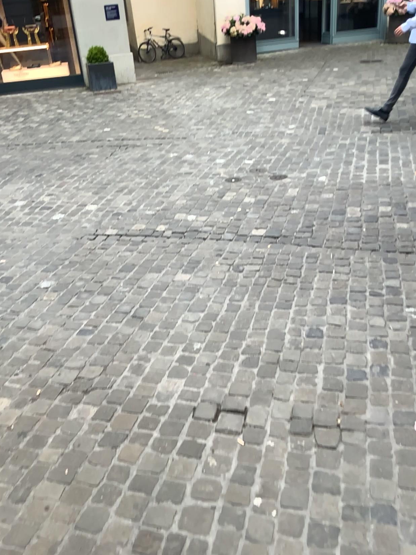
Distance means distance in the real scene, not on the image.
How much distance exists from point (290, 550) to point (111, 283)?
2.11m

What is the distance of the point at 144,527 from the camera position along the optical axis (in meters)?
1.76

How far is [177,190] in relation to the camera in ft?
16.0

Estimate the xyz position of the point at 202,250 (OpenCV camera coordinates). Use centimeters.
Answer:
(-4, -19, 377)

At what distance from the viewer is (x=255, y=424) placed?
2.17m

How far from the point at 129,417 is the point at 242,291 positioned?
1183mm

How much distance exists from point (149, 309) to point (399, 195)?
2453mm

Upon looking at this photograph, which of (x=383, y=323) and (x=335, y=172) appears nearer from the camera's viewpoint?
(x=383, y=323)

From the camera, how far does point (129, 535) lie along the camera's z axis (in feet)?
5.70

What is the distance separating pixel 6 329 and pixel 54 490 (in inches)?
50.7

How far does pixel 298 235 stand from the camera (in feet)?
12.7

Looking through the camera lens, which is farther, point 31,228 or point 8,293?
point 31,228

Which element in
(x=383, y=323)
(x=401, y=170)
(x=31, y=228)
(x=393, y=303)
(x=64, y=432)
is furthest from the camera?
(x=401, y=170)

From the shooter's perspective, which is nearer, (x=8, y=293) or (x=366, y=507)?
(x=366, y=507)

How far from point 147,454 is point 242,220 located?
96.7 inches

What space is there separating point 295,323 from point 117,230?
193 cm

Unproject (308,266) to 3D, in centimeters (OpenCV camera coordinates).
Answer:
(65, -7, 343)

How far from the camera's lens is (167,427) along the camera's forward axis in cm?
220

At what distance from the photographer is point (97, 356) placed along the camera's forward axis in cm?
269

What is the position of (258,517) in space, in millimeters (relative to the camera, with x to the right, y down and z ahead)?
(166, 796, 1775)

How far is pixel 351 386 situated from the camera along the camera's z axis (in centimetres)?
233

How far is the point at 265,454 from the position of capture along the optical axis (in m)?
2.03

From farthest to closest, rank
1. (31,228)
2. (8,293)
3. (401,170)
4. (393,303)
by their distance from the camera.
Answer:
(401,170), (31,228), (8,293), (393,303)
